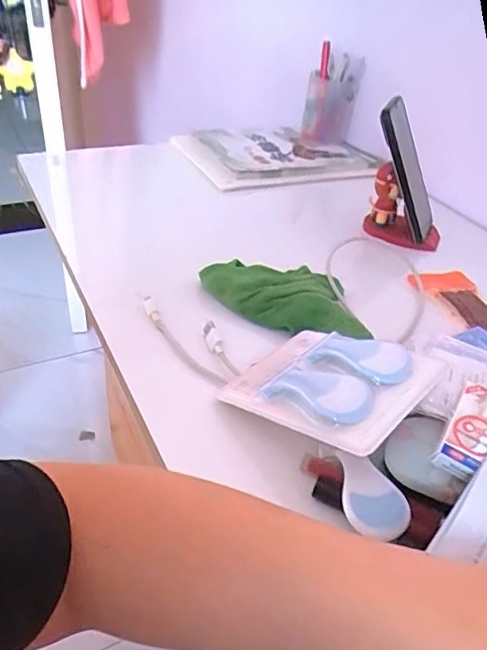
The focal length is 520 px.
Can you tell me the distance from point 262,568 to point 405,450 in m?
0.148

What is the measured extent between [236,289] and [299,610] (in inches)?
11.96

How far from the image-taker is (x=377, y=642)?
20.9 centimetres

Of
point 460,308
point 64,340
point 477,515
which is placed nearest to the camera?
point 477,515

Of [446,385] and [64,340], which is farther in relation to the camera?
[64,340]

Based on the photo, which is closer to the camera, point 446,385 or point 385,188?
point 446,385

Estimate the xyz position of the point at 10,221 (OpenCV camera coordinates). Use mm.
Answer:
(-917, -407, 2049)

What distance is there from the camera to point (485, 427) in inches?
12.29

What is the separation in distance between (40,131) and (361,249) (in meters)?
2.034

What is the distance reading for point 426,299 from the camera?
53.8cm

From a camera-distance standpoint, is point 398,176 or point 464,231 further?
point 464,231

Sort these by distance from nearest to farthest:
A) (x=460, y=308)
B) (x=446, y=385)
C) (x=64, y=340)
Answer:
(x=446, y=385)
(x=460, y=308)
(x=64, y=340)

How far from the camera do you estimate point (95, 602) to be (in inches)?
9.69

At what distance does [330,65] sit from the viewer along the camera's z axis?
818 millimetres

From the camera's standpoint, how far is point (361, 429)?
1.044 feet

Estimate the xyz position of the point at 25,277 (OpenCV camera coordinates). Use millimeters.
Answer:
(-651, -143, 1556)

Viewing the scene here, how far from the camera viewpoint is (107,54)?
1.324m

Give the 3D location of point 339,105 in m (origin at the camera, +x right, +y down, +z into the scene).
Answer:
(0.153, -0.350, 0.835)

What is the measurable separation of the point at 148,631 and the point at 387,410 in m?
0.183

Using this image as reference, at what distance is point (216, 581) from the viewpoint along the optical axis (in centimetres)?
23.3

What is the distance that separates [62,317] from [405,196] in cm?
111.9

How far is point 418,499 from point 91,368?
123.8 centimetres

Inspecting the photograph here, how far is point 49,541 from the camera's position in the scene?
0.236 m
